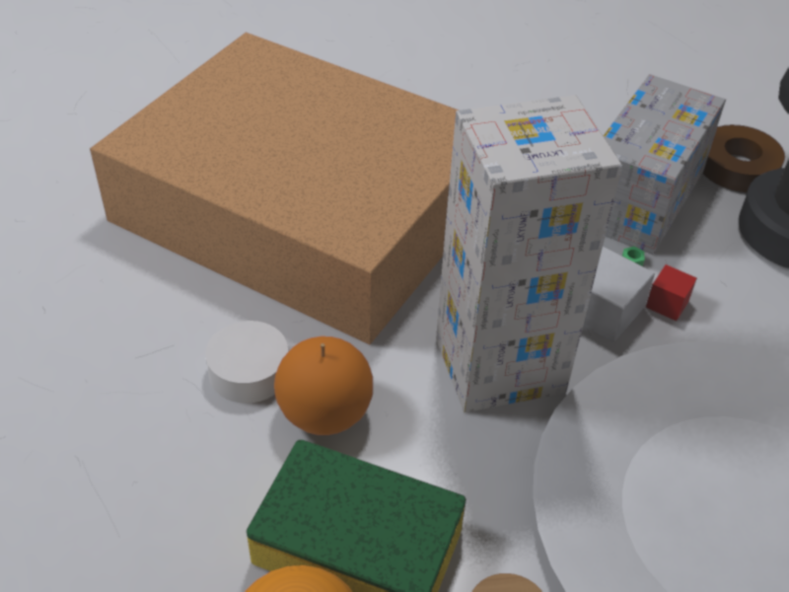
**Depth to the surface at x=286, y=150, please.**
~737 millimetres.

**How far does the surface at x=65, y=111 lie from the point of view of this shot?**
~884 millimetres.

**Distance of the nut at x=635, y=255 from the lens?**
~771 millimetres.

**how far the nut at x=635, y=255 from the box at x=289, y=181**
~275 millimetres.

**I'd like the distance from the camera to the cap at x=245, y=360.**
~662 millimetres.

